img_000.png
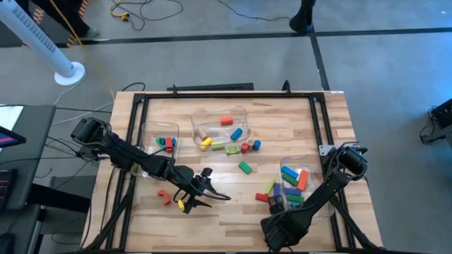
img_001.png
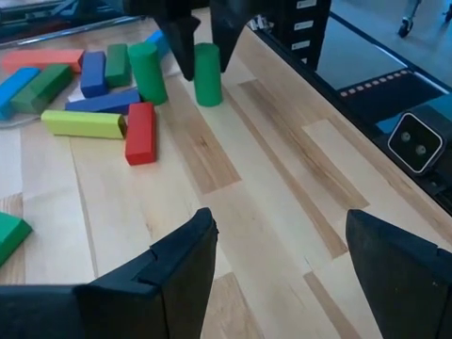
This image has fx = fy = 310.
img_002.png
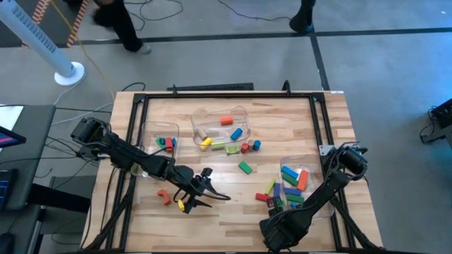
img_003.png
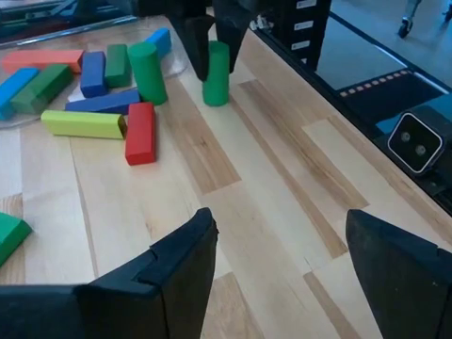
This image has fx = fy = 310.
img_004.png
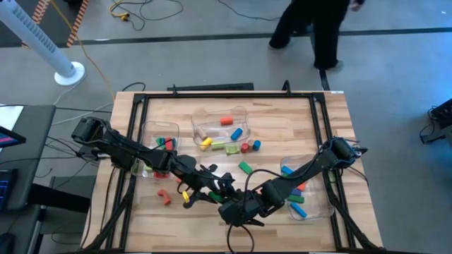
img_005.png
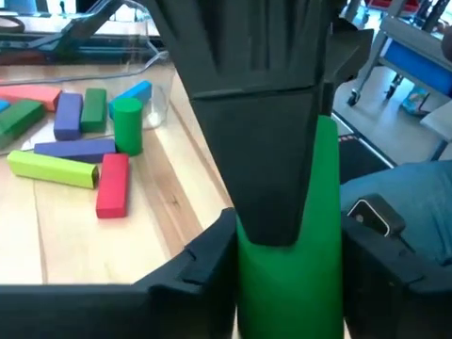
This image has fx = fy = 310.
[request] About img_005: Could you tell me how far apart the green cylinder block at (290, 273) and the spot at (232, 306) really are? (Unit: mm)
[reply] 21
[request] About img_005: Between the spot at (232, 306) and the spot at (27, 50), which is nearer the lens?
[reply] spot at (232, 306)
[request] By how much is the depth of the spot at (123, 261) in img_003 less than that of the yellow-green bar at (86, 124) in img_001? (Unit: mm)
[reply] 72
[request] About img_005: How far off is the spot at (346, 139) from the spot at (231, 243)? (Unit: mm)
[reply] 2014
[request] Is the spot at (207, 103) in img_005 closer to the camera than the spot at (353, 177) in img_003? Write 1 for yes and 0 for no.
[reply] 1
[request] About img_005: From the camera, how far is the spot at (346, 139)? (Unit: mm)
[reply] 1920
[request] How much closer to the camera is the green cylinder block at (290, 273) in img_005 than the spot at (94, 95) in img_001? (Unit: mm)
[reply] 276
